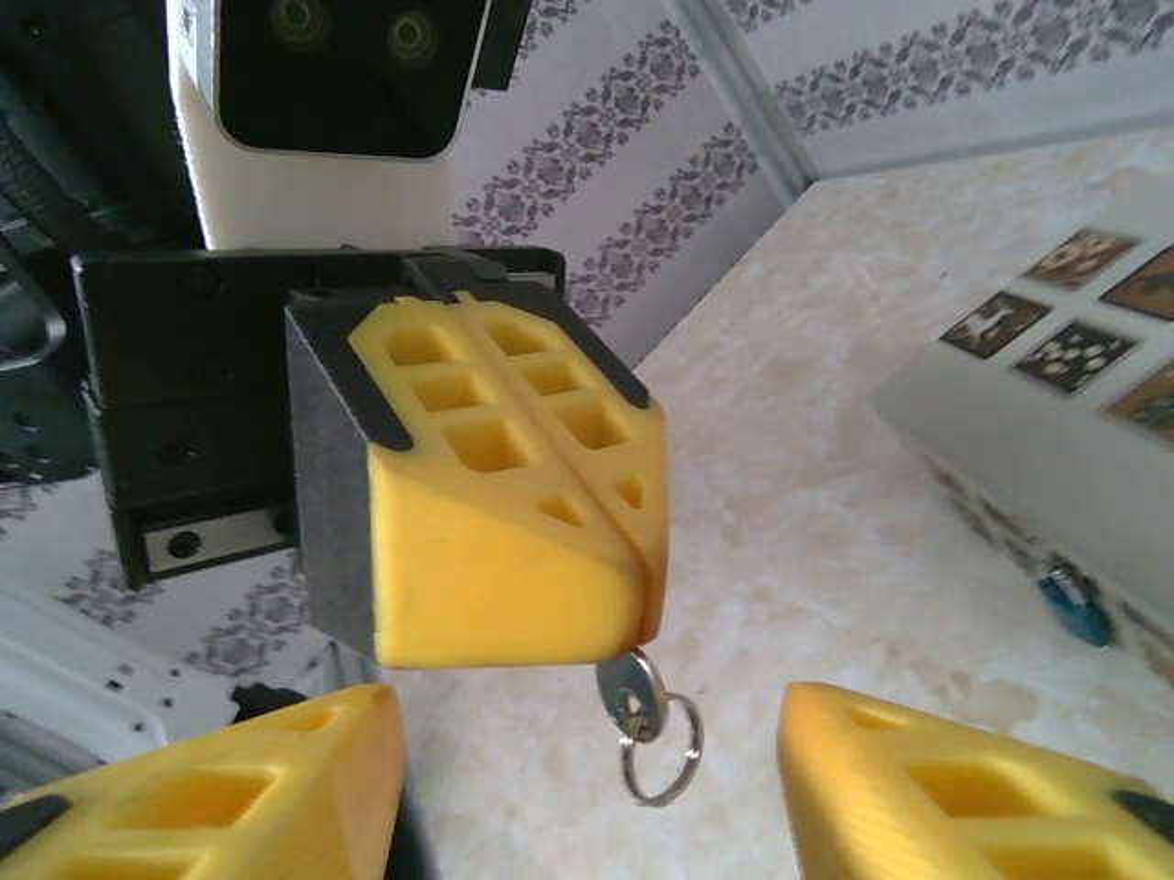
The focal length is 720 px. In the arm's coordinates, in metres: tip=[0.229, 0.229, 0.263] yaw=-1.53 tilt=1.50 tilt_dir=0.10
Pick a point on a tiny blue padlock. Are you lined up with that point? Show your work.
Tiny blue padlock: pixel (1070, 605)
Where the gripper would land if it went straight down: (628, 751)
Gap right in the image: about 0.080 m
Gap up in the image: about 0.149 m
Image right, in the arm's axes = (cos(yaw), sin(yaw)) = (cos(-1.53), sin(-1.53)) = (0.041, -0.999)
Image up, in the arm's axes = (-sin(yaw), cos(yaw)) = (0.999, 0.041)
Move = gap right * image right + gap up * image up = 0.080 * (0.041, -0.999) + 0.149 * (0.999, 0.041) = (0.152, -0.074) m
Target = tip + move = (0.229, 0.229) + (0.152, -0.074) = (0.381, 0.155) m
Length of the move = sqrt(0.152^2 + (-0.074)^2) = 0.169 m
Lined up (within 0.02 m)? 0.169 >= 0.02, so no
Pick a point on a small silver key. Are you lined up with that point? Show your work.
Small silver key: pixel (630, 690)
Where the gripper would land if it went straight down: (628, 751)
Gap right in the image: about 0.003 m
Gap up in the image: about 0.007 m
Image right, in the arm's axes = (cos(yaw), sin(yaw)) = (cos(-1.53), sin(-1.53)) = (0.041, -0.999)
Image up, in the arm's axes = (-sin(yaw), cos(yaw)) = (0.999, 0.041)
Move = gap right * image right + gap up * image up = 0.003 * (0.041, -0.999) + 0.007 * (0.999, 0.041) = (0.007, -0.003) m
Target = tip + move = (0.229, 0.229) + (0.007, -0.003) = (0.236, 0.226) m
Length of the move = sqrt(0.007^2 + (-0.003)^2) = 0.008 m
Lined up (within 0.02 m)? 0.008 < 0.02, so yes
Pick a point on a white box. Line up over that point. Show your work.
White box: pixel (973, 395)
Where the gripper would land if it went straight down: (628, 751)
Gap right in the image: about 0.099 m
Gap up in the image: about 0.229 m
Image right, in the arm's axes = (cos(yaw), sin(yaw)) = (cos(-1.53), sin(-1.53)) = (0.041, -0.999)
Image up, in the arm's axes = (-sin(yaw), cos(yaw)) = (0.999, 0.041)
Move = gap right * image right + gap up * image up = 0.099 * (0.041, -0.999) + 0.229 * (0.999, 0.041) = (0.233, -0.090) m
Target = tip + move = (0.229, 0.229) + (0.233, -0.090) = (0.462, 0.139) m
Length of the move = sqrt(0.233^2 + (-0.090)^2) = 0.250 m
Lined up before the move (within 0.02 m)? 0.250 >= 0.02, so no
